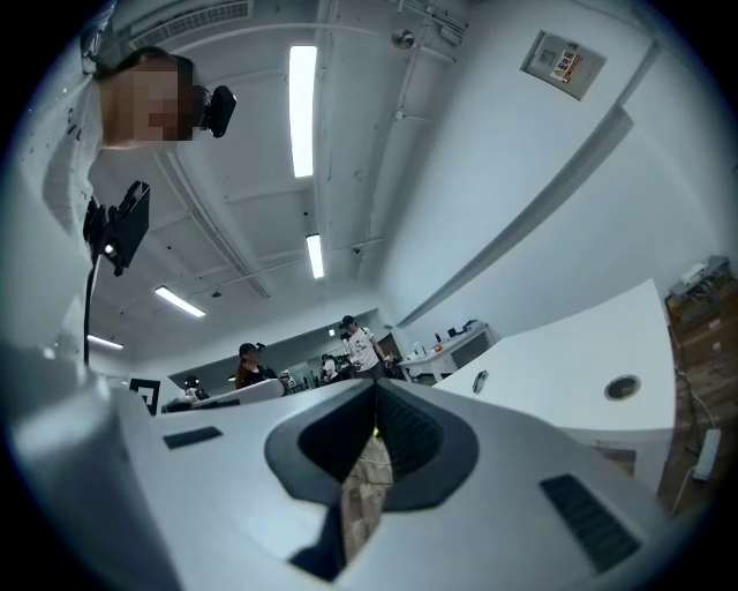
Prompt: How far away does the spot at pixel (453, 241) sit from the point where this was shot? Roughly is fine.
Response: 206 cm.

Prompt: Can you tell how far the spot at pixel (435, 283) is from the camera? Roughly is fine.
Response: 266 cm.

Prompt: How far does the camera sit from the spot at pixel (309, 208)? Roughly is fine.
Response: 271 cm.

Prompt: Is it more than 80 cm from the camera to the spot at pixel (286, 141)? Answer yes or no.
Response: Yes.

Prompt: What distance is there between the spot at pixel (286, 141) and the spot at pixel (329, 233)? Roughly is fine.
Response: 182 cm.

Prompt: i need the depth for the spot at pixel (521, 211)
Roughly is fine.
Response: 119 cm.

